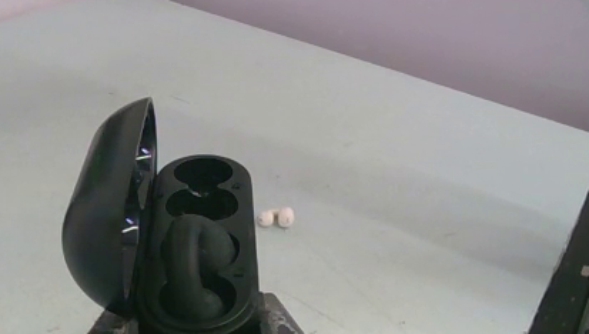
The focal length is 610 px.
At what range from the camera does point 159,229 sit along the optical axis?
127mm

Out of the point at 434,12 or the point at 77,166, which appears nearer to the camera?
the point at 77,166

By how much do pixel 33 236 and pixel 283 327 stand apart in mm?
369

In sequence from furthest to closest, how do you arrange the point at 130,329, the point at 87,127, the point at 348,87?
the point at 348,87 → the point at 87,127 → the point at 130,329

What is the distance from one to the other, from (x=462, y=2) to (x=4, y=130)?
1.760 feet

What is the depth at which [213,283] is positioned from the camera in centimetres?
12.0

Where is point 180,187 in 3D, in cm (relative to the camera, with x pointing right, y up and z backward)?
(-2.6, -0.5, -13.8)

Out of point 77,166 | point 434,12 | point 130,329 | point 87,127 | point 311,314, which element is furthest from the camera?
point 434,12

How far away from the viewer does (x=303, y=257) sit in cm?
45.8

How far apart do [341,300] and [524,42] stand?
1.528 feet

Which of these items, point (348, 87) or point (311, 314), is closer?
point (311, 314)

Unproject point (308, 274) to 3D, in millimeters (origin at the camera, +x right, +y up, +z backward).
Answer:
(9, -78, -442)

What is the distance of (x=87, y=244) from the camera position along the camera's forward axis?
11.1cm

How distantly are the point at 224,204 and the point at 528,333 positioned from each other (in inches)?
14.08

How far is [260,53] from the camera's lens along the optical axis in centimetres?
78.9

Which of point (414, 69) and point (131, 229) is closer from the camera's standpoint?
point (131, 229)

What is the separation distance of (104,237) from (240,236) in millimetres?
31

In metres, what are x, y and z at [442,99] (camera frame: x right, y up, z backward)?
(0.166, 0.075, -0.738)

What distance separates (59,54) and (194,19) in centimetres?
21.6

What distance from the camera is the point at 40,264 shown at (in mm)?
407

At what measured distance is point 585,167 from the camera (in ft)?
2.115

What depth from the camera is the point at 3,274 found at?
0.394 meters

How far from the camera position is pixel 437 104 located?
0.720m
